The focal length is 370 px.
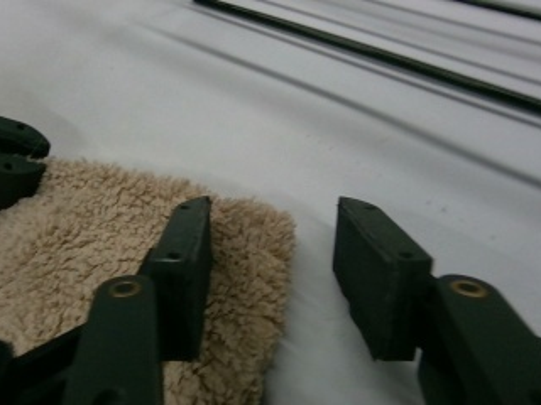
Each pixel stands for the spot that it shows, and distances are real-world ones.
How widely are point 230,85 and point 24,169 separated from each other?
0.281 ft

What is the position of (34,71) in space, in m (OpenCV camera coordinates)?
(-0.120, -0.067, 0.178)

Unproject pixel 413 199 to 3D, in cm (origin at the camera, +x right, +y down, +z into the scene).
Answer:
(4.6, -0.1, 12.2)

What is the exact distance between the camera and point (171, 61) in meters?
0.17

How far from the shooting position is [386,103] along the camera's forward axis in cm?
14.1

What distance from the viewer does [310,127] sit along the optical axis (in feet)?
0.46

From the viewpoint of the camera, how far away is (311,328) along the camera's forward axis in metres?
0.11

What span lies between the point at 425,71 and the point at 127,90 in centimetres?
12.5

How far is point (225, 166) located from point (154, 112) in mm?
45

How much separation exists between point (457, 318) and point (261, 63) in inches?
5.14

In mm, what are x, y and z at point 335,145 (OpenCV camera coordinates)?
(23, -20, 135)

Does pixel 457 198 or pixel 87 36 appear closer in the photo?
pixel 457 198

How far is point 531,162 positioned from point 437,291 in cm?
8.2

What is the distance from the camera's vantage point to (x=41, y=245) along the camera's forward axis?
99 mm

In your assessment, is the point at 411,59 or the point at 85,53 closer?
the point at 411,59

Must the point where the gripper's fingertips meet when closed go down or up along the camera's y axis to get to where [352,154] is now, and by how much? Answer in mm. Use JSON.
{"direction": "up", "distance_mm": 23}

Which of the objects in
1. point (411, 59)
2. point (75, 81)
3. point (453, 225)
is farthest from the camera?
point (75, 81)

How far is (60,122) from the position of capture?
15.9 cm

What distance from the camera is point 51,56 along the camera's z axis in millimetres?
181

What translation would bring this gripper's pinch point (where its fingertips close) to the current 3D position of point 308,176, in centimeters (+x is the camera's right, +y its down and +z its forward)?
(1.3, -1.6, 1.8)

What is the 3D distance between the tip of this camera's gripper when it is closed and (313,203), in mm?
20

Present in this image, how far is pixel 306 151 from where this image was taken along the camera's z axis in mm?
135

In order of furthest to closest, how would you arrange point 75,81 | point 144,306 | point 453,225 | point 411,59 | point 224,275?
1. point 75,81
2. point 411,59
3. point 453,225
4. point 224,275
5. point 144,306

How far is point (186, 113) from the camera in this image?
15.1cm

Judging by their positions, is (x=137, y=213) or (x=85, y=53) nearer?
(x=137, y=213)

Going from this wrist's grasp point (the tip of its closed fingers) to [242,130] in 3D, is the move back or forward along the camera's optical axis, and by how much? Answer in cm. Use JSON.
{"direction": "forward", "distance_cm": 3.1}
